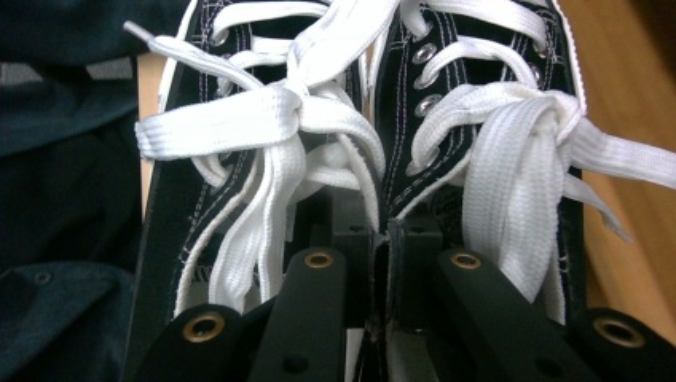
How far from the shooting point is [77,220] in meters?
0.362

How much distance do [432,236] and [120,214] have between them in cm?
39.2

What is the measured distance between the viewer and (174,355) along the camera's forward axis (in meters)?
0.052

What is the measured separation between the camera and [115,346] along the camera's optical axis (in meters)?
0.347

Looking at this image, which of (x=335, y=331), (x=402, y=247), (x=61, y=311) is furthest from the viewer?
(x=61, y=311)

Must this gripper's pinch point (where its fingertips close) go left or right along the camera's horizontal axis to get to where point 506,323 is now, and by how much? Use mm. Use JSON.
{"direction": "right", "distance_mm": 18}

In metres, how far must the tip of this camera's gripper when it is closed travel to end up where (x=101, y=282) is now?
0.363

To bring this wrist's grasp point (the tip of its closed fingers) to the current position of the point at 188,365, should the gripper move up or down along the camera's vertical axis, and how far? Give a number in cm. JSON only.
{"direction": "down", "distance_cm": 1.9}

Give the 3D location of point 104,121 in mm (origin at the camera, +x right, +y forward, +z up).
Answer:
(-276, 408, 82)

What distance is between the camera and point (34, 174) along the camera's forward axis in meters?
0.369

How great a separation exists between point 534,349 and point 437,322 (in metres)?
0.025

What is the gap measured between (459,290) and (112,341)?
40.1cm

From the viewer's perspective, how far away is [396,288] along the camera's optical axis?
8.3cm

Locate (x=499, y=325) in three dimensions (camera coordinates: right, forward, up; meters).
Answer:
(0.026, 0.055, -0.022)

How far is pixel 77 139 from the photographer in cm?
39.2

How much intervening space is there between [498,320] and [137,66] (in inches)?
18.27

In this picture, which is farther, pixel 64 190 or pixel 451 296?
pixel 64 190

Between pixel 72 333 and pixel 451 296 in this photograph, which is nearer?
pixel 451 296

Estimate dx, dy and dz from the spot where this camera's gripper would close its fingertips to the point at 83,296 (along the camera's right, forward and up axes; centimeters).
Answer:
(-26.2, 23.1, -10.0)

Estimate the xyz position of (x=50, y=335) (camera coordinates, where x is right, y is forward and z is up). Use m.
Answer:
(-0.267, 0.320, -0.135)

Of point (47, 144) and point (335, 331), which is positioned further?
point (47, 144)

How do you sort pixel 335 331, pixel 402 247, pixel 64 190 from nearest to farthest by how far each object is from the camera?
1. pixel 335 331
2. pixel 402 247
3. pixel 64 190

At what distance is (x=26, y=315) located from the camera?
320 millimetres

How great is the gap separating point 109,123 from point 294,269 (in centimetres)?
44.3

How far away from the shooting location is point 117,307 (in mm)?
357

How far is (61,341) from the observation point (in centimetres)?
32.6

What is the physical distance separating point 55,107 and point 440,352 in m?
0.494
